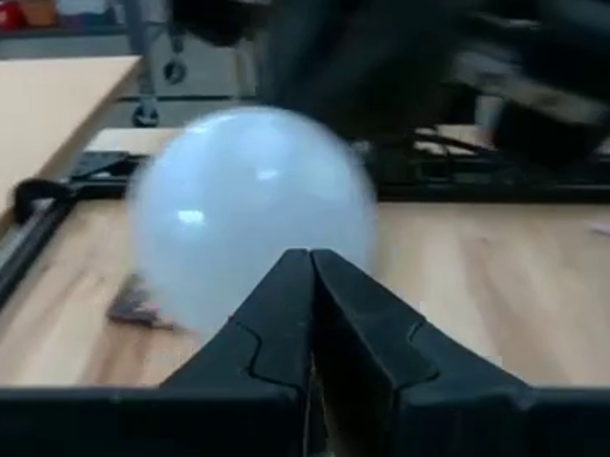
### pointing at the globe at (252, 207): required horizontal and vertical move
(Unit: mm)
left: 12 / up: 6

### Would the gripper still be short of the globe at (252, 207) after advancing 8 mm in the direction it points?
yes

